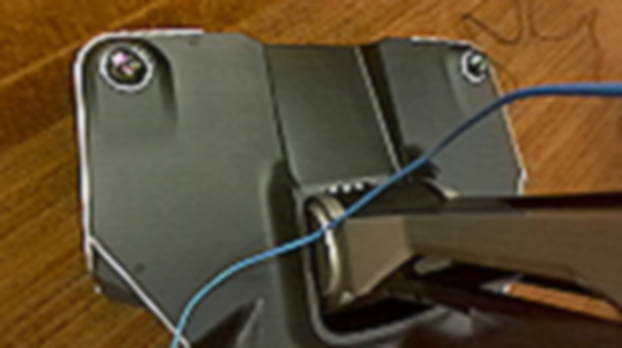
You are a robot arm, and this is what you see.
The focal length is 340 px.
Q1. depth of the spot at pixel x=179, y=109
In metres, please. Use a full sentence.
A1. The z-distance from the camera to the spot at pixel x=179, y=109 is 0.404 m.

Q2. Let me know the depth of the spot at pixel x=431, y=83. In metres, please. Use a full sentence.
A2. The depth of the spot at pixel x=431, y=83 is 0.555 m.

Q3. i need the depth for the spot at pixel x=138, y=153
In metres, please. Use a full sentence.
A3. The estimated depth of the spot at pixel x=138, y=153 from the camera is 0.381 m.

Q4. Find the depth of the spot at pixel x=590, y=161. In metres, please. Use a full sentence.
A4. The camera sees the spot at pixel x=590, y=161 at a depth of 1.108 m.

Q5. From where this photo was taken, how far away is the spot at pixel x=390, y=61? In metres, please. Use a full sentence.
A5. The spot at pixel x=390, y=61 lies at roughly 0.538 m from the camera.

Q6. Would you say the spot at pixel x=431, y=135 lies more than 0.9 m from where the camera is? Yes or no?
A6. no

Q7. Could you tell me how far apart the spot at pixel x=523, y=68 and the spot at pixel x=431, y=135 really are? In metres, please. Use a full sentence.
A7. Going straight from the spot at pixel x=523, y=68 to the spot at pixel x=431, y=135 covers 0.746 m.

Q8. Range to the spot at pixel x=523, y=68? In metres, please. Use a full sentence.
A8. The camera depth at the spot at pixel x=523, y=68 is 1.045 m.

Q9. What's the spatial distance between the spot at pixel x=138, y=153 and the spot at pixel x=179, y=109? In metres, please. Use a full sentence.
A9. The 3D distance between the spot at pixel x=138, y=153 and the spot at pixel x=179, y=109 comes to 0.070 m.

